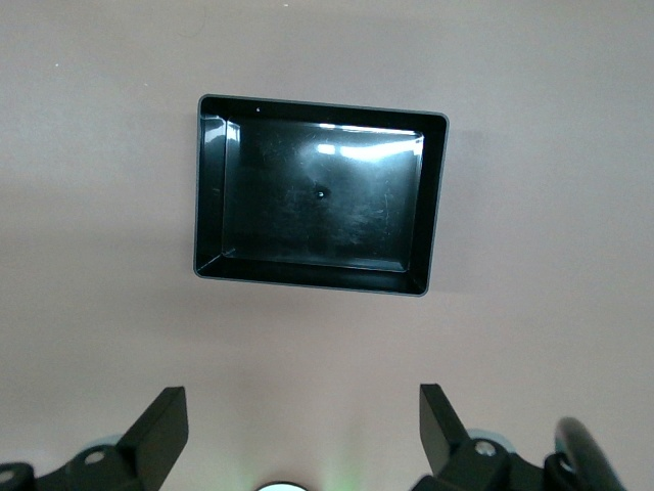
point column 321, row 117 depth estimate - 568 millimetres
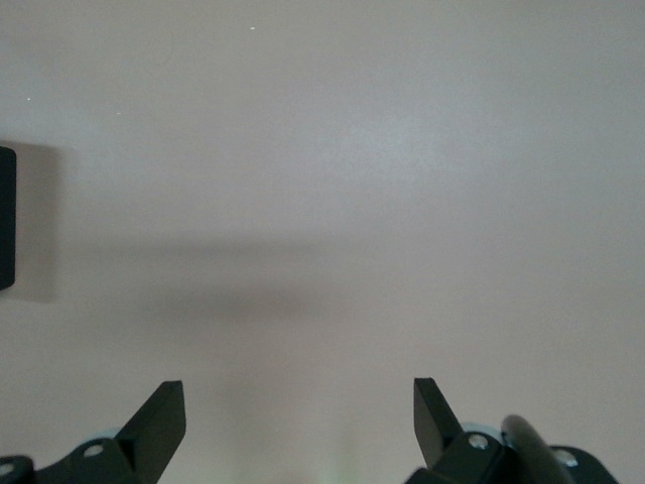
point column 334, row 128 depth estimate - 593 millimetres
